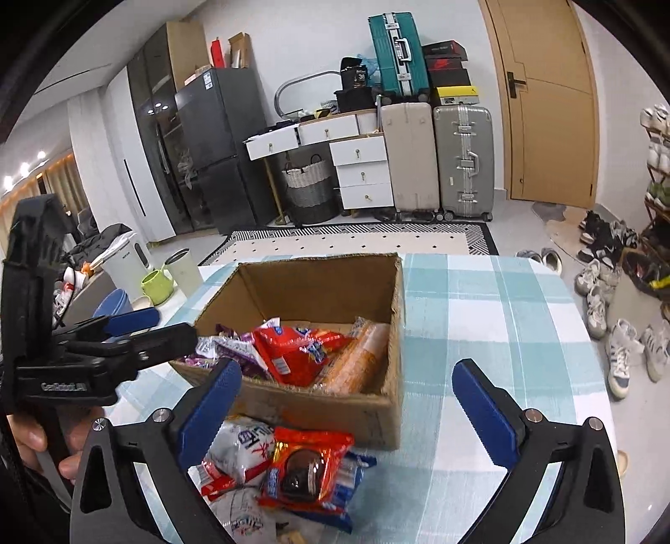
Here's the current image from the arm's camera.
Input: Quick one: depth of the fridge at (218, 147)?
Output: Around 1.787 metres.
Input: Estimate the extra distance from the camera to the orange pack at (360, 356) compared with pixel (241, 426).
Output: Around 0.050 metres.
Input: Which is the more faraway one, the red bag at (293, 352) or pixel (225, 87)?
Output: Pixel (225, 87).
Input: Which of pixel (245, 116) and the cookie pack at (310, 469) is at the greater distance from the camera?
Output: Pixel (245, 116).
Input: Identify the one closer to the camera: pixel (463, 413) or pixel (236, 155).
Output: Pixel (463, 413).
